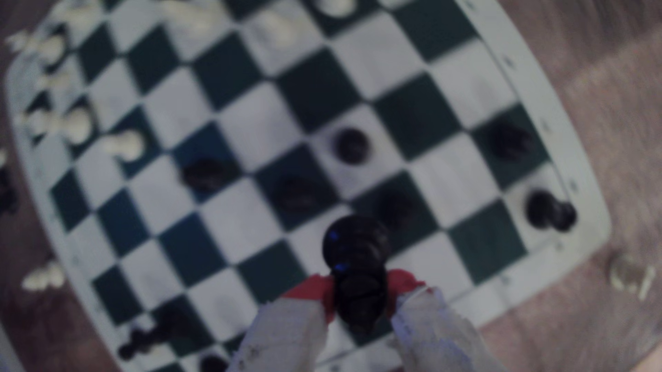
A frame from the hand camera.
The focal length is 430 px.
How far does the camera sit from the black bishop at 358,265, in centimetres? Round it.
12

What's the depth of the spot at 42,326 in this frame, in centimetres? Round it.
25

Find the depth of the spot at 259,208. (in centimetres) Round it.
23

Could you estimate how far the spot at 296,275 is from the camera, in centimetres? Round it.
23

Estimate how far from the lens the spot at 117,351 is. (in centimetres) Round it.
23

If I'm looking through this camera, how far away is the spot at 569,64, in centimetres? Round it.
21

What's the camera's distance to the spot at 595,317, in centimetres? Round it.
22

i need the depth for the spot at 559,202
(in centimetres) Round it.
21

